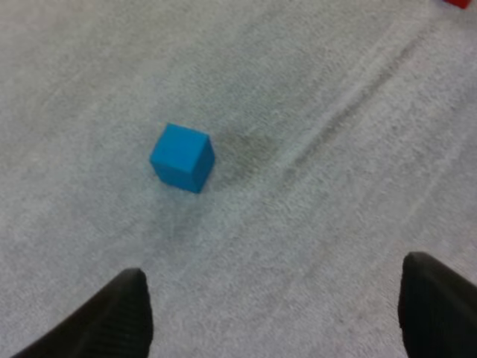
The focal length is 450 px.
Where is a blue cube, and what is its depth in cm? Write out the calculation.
Position in the image: (182, 158)
Edge pixels: (155, 147), (212, 168)
Size in pixels = √((212 − 155)² + (168 − 147)²) = 61 px
Physical size ≈ 4.9 cm
Distance from the camera = focal length × physical size / size in pixels = 450 × 4.9 / 61 = 36.1 cm
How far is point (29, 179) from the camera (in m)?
0.38
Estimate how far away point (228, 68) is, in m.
0.41
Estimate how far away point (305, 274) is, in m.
0.33
